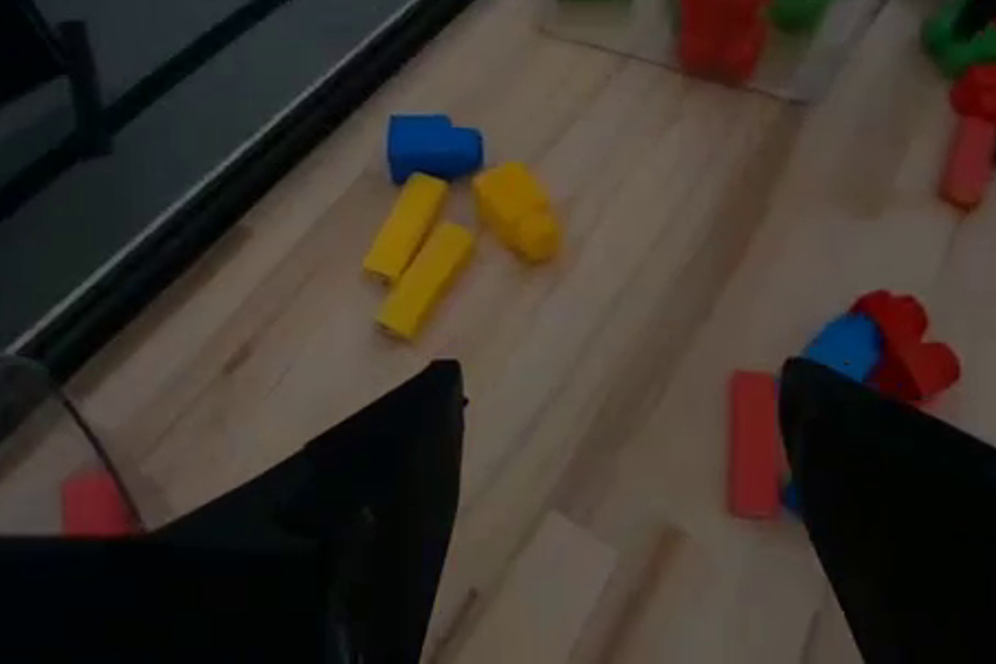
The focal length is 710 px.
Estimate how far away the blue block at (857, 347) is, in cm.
37.3
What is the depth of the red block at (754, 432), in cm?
37.2
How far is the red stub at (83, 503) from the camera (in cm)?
30.8
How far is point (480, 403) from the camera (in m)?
0.383
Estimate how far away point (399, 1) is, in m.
1.817
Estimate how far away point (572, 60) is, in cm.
52.8
